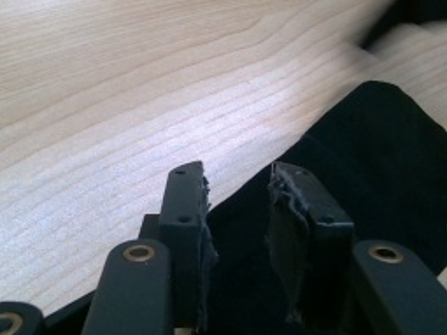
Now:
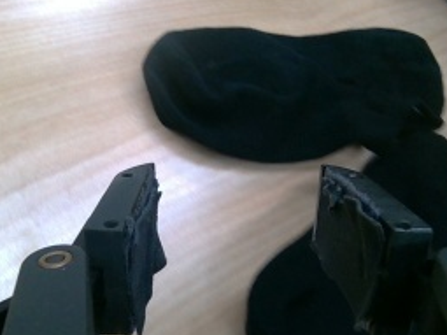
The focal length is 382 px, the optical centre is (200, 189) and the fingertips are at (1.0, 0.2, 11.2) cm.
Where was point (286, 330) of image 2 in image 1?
[226, 294]
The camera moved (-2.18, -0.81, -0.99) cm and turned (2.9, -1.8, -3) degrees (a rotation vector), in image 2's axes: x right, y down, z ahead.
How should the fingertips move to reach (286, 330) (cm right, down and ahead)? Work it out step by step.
In image 1: (226, 294)
Lens distortion: small
Corrected for the turn = (226, 294) rotated by (-2.9, 1.8, 3) degrees = (232, 317)
Parallax in x = 232 - 286 = -54 px
Pixels from centre = 232 - 200 = 32 px
Depth = (focal length * move right - pixels from centre * move ahead) / parallax = (382 * (-2.18) - 32 * (-0.99)) / (-54) = (-832.76 - (-31.68)) / (-54) = -801.08 / (-54) = 14.8 cm
Right of the camera = (x - centre x) * depth / focal length = (286 - 200) * 14.8 / 382 = 3.3 cm
Down from the camera = (y - centre y) * depth / focal length = (330 - 189) * 14.8 / 382 = 5.5 cm
From the fingertips = (right, down, depth) - fingertips = (3.3, 5.5, 14.8) - (1.0, 0.2, 11.2) = (2.3, 5.3, 3.6) cm
Between the fingers? no
